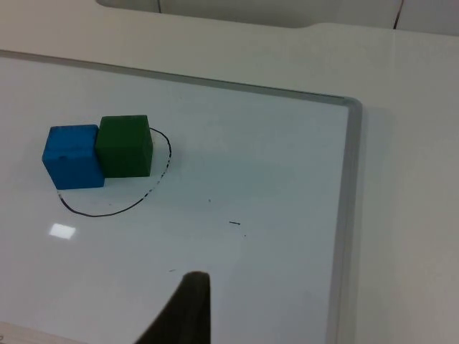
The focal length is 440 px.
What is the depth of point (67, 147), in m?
0.442
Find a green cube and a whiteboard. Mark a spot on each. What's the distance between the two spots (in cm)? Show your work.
Green cube: at (124, 146), depth ≈ 44.8 cm
Whiteboard: at (258, 180), depth ≈ 48.2 cm
Offset in the image plane ≈ 14.4 cm
Depth offset = 48.2 − 44.8 = 3.4 cm
Total distance = √(offset in the image plane² + depth offset²) = √(14.4² + 3.4²) = 14.8 cm
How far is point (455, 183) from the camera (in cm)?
47.9
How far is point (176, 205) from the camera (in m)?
0.460
